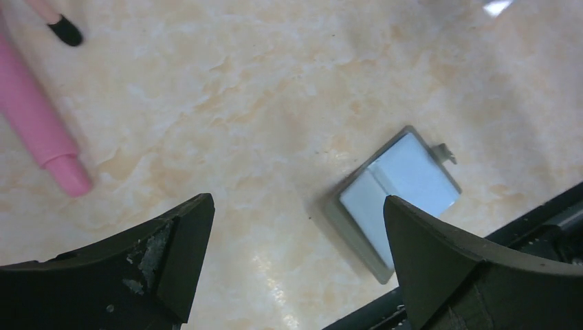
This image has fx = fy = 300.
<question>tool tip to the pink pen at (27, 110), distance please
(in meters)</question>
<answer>0.270</answer>
